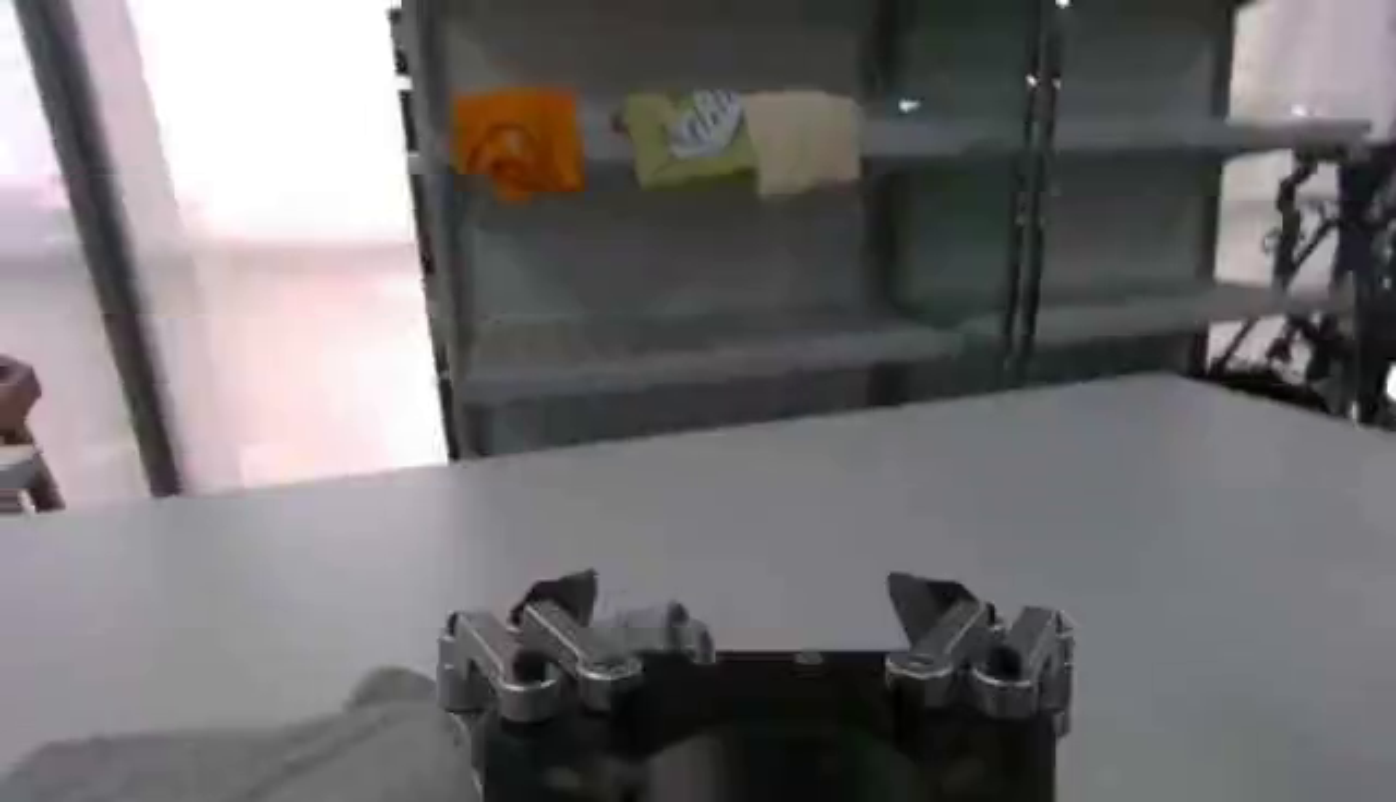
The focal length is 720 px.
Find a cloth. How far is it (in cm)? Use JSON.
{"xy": [515, 134], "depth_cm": 104.1}
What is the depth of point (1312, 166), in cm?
184.9
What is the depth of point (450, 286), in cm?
142.1
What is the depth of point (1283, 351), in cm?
204.5
